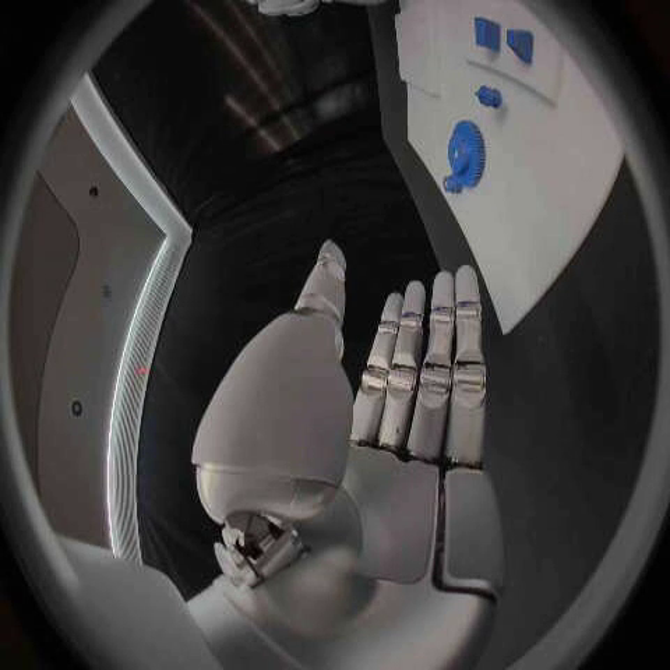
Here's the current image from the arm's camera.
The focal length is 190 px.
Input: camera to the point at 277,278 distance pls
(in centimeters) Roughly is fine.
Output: 87 cm.
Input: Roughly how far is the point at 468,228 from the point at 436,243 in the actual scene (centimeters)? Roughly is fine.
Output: 14 cm.
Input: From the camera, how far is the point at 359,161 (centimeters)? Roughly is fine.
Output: 102 cm.
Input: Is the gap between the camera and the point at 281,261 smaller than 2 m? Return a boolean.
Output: True
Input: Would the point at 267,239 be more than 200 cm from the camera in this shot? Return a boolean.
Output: False
